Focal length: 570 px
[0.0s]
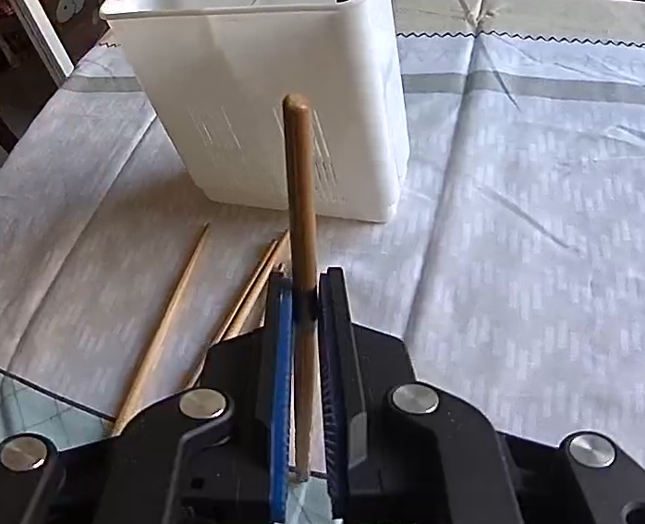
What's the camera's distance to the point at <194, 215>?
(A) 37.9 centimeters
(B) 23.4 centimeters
(A) 37.9 centimeters
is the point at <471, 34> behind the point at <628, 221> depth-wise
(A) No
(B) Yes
(B) Yes
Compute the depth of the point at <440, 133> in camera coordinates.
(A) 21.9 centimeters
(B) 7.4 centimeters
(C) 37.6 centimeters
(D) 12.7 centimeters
(C) 37.6 centimeters
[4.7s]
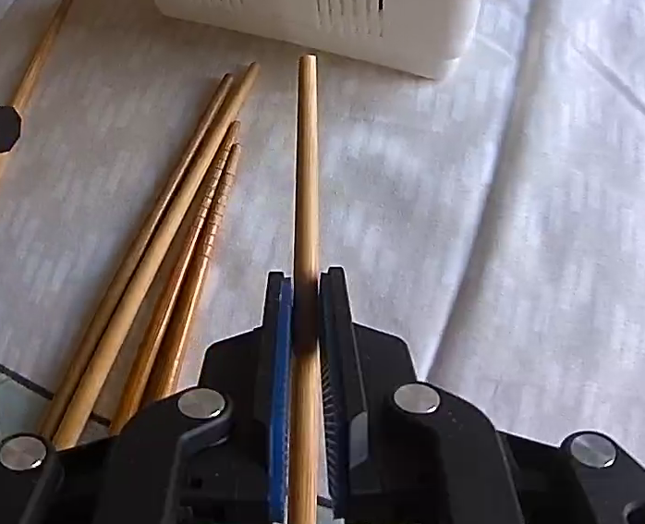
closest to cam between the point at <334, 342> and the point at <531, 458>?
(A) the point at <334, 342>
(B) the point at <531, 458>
(B) the point at <531, 458>
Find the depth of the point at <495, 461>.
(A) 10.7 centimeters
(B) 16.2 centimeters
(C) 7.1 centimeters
(C) 7.1 centimeters
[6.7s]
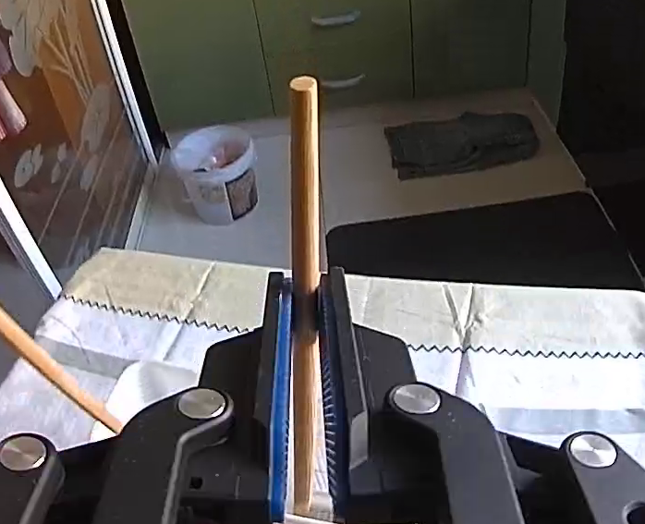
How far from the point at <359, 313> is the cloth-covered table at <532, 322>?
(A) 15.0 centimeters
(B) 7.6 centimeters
(A) 15.0 centimeters
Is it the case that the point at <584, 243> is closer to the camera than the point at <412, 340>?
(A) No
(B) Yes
(A) No
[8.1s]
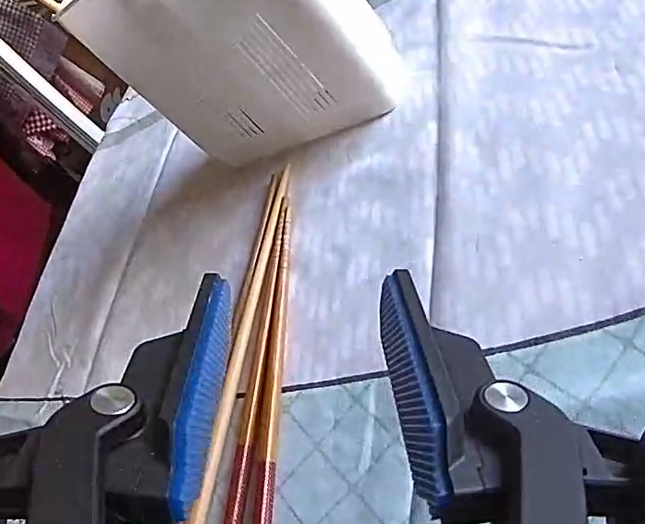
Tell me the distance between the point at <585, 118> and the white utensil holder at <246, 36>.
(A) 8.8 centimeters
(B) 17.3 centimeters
(B) 17.3 centimeters
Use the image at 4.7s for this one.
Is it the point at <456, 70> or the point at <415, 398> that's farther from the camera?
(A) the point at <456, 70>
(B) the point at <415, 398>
(A) the point at <456, 70>
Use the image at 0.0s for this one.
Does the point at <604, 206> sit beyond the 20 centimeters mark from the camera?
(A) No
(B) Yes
(B) Yes
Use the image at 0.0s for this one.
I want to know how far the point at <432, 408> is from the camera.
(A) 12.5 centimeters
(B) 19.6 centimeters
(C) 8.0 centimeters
(C) 8.0 centimeters
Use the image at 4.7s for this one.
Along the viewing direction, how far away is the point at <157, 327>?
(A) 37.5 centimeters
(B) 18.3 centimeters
(B) 18.3 centimeters
